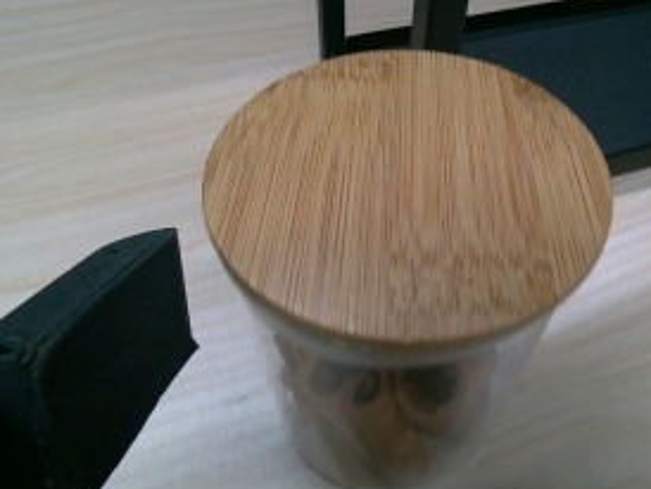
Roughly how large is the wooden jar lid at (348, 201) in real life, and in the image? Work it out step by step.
Actual span ≈ 6.3 cm
Edge pixels: (205, 201), (611, 201)
Span in pixels = 611 - 205 = 406 px
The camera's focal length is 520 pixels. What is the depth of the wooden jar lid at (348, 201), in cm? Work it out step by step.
Distance from the camera = focal length * actual span / span in pixels = 520 * 6.3 / 406 = 8.1 cm
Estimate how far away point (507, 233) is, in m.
0.076
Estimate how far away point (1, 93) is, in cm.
24.1
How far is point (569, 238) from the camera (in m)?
0.075
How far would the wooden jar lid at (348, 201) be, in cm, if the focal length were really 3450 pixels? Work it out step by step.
Distance from the camera = focal length * actual span / span in pixels = 3450 * 6.3 / 406 = 53.5 cm
